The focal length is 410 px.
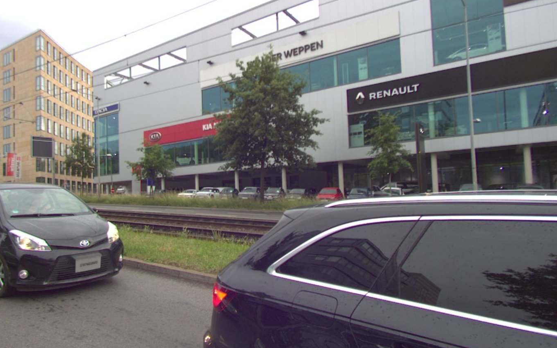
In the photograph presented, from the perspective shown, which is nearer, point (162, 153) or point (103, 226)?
point (103, 226)

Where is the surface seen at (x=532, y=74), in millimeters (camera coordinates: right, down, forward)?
(17184, -6594, 30389)

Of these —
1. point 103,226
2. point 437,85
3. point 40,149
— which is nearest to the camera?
point 103,226

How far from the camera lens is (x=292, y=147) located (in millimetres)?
28912

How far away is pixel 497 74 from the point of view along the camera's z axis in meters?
31.5

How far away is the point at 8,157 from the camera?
215 feet

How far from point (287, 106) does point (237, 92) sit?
4.58 metres

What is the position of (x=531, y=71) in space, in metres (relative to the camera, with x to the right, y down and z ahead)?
(17.21, -6.83, 30.48)

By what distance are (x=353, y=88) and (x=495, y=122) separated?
445 inches

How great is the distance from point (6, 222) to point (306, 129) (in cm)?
2562

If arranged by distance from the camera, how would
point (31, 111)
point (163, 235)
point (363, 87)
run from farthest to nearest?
point (31, 111), point (363, 87), point (163, 235)

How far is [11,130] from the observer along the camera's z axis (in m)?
70.9

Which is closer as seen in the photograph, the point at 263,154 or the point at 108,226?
the point at 108,226

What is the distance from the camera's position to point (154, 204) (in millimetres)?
35309

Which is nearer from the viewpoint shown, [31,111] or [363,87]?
[363,87]

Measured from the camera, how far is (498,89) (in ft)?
103

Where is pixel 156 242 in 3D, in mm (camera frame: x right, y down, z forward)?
(-2723, 1495, 8881)

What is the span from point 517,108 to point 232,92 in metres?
20.1

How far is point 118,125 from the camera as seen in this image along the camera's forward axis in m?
55.5

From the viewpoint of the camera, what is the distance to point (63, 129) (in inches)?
2963

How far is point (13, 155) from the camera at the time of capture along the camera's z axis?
231ft

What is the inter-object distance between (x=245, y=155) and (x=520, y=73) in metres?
19.9

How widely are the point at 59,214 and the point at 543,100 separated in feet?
107
